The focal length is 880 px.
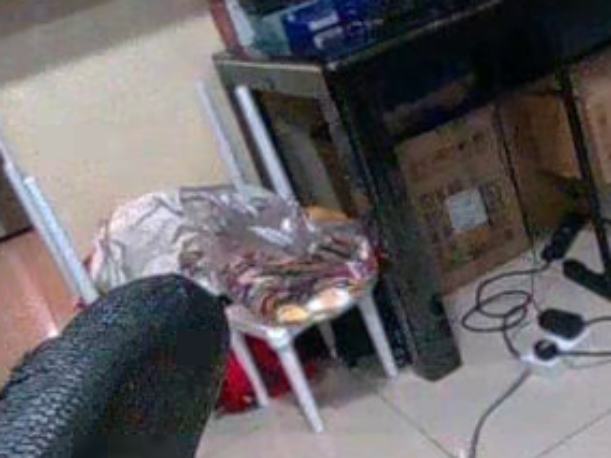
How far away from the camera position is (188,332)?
0.302 ft

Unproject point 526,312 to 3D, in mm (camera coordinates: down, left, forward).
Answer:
(182, -479, 1860)

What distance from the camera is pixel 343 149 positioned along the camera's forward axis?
1.628m

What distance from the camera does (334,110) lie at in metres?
1.601

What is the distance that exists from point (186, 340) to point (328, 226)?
5.186 feet

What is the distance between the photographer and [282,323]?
165.8 cm

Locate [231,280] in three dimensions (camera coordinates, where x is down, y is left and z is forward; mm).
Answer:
(98, 133, 1684)

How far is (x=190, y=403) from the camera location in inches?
3.58

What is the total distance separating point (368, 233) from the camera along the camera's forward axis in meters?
1.714

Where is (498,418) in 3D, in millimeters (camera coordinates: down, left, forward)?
(347, -353, 1570)

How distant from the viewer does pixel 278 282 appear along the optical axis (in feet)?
5.431

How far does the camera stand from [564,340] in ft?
5.368

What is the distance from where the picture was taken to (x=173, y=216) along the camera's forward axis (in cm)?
197.0
